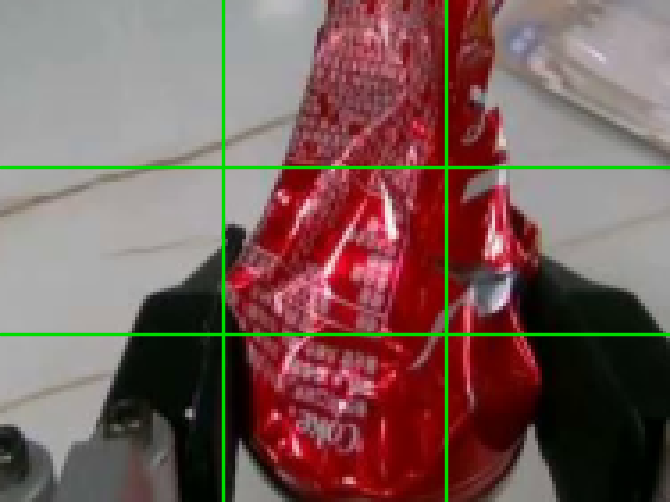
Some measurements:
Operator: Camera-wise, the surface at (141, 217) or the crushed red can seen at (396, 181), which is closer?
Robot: The crushed red can seen at (396, 181)
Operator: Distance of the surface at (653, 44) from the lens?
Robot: 301 millimeters
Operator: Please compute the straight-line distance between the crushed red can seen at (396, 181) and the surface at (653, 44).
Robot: 247 millimeters
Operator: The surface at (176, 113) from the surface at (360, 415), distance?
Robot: 249 millimeters
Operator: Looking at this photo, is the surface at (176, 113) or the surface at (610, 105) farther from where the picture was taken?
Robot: The surface at (176, 113)
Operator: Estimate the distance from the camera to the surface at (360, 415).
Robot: 104 millimeters
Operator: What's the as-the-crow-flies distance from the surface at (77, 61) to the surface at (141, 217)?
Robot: 136 millimeters
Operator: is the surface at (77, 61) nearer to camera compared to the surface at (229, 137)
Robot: No
